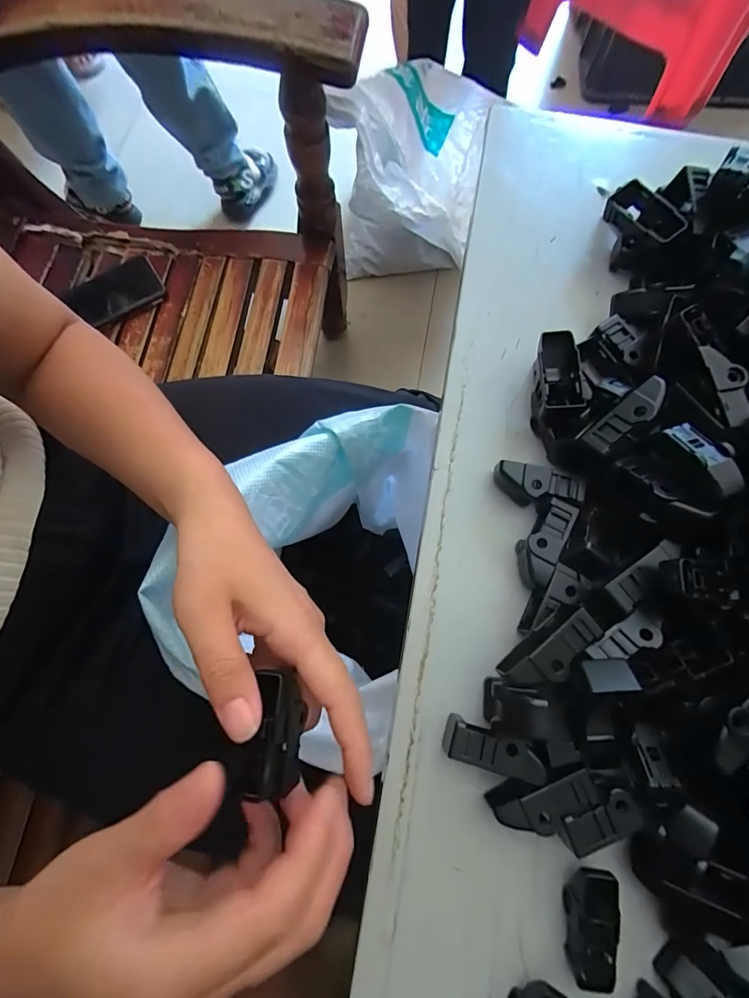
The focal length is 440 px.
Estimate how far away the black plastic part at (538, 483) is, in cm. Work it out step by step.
Opposite edges: (494, 480), (584, 494)
Real span ≈ 5.3 cm
Apparent span = √((584 − 494)² + (494 − 480)²) = 91 px
Depth = focal length × real span ÷ apparent span = 440 × 5.3 ÷ 91 = 25.6 cm
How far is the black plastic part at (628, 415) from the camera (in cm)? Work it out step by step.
Opposite edges: (587, 445), (665, 383)
Real span ≈ 5.2 cm
Apparent span = √((665 − 587)² + (445 − 383)²) = 100 px
Depth = focal length × real span ÷ apparent span = 440 × 5.2 ÷ 100 = 22.9 cm
